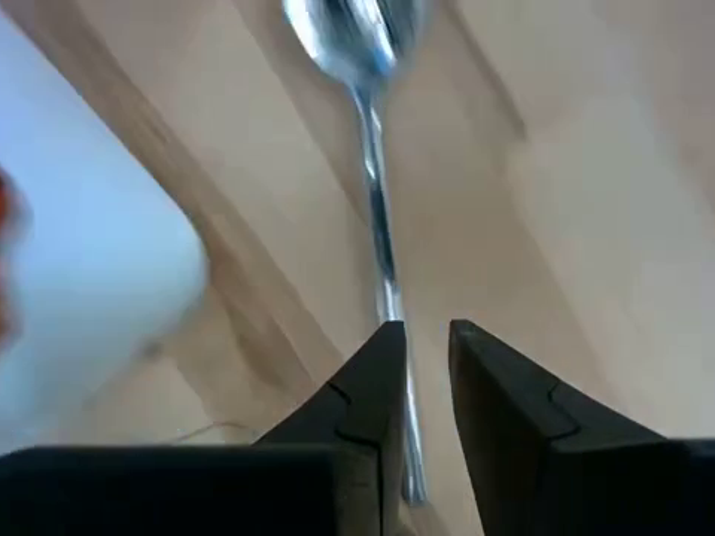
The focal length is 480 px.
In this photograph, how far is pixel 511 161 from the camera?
0.473ft

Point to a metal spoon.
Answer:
(368, 164)

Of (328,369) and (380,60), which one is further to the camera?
(328,369)

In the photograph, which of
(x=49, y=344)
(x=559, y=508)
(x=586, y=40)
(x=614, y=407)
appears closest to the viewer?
(x=559, y=508)

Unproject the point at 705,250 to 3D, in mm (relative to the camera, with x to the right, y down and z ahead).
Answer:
(105, -5, 139)

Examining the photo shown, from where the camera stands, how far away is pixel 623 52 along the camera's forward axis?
0.13 meters

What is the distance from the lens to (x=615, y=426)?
0.06 m

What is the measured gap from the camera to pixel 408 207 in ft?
0.50

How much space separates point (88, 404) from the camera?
0.620 feet

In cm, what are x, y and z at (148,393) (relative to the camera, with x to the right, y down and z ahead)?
(-7.8, 4.7, 18.6)

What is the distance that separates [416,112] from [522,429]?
0.10 meters

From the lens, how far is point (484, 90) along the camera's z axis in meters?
0.14

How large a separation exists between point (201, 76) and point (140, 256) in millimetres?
64

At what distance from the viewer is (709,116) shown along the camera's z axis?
0.429ft

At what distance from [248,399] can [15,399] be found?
93 millimetres

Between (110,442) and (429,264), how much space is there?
0.14 m

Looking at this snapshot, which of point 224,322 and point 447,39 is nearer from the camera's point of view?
point 447,39

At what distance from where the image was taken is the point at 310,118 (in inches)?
6.02
